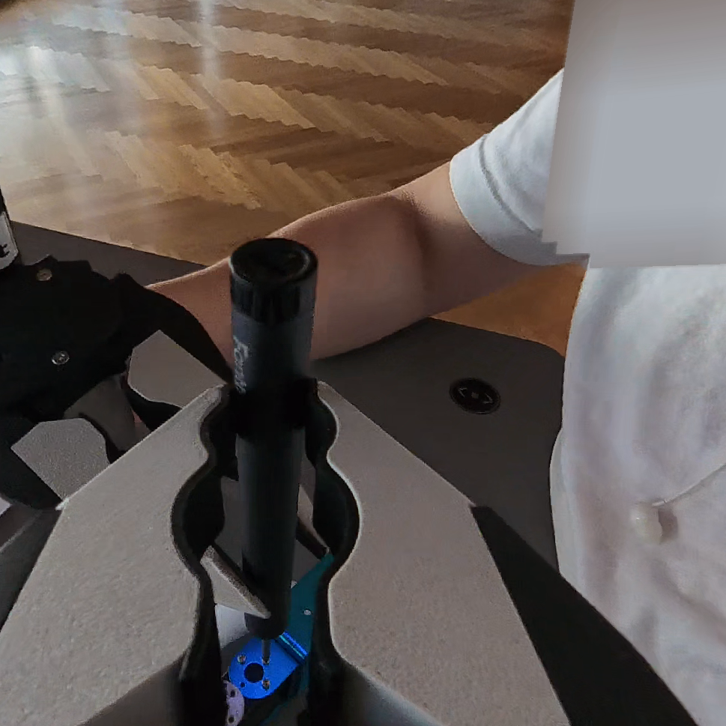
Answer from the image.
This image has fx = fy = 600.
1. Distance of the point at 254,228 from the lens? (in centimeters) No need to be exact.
about 252 cm
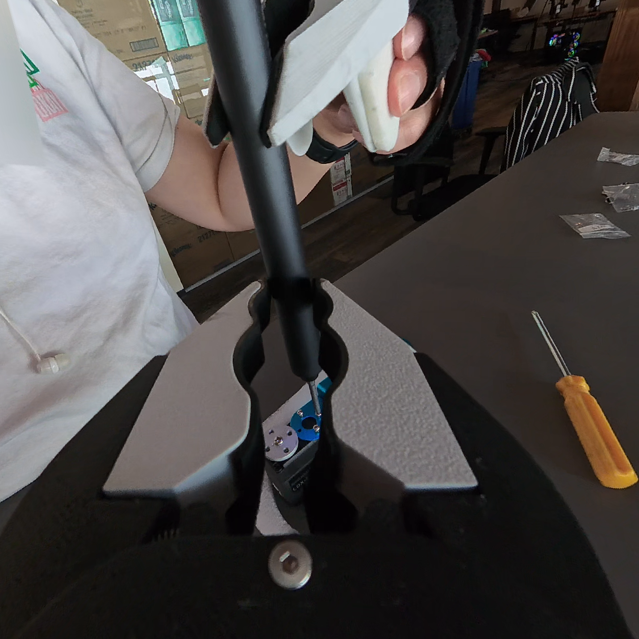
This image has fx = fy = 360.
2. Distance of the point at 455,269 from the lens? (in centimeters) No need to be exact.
about 39 cm
